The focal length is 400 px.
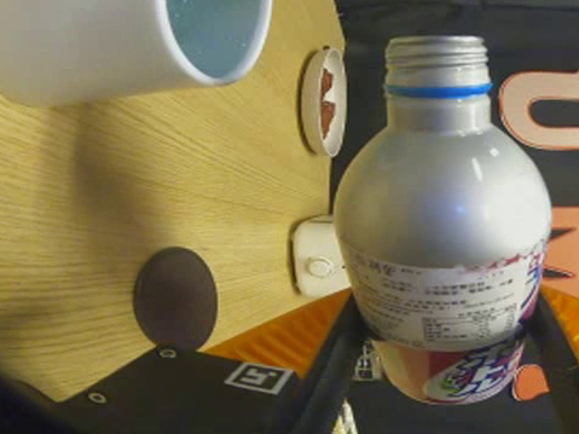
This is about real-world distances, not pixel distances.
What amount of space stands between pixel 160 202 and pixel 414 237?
0.171 m

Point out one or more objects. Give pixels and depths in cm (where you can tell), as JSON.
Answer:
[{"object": "wooden table", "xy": [17, 186]}, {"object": "dark round coaster", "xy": [177, 295]}, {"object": "silver bottle", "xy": [440, 186], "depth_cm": 8.8}, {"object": "white cup", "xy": [99, 16]}, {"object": "small white block", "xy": [319, 256], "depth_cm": 53.2}]

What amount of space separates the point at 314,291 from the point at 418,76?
18.96 inches

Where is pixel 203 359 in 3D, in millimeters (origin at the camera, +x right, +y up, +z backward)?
(-26, -43, -97)

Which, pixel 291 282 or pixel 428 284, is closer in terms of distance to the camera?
pixel 428 284

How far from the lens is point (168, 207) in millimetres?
236

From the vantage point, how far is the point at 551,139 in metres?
0.717

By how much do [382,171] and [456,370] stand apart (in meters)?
0.081

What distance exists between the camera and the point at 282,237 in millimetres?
505

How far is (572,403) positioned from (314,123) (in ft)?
1.671

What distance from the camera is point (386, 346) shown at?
0.421 feet

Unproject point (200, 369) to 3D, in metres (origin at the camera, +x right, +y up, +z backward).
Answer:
(-0.026, -0.044, -0.093)

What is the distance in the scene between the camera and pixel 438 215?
0.288ft

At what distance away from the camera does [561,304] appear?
10.6cm

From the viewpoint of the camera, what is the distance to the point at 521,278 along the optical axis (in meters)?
0.094

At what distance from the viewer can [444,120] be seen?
88mm

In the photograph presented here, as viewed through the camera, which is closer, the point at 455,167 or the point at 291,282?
the point at 455,167
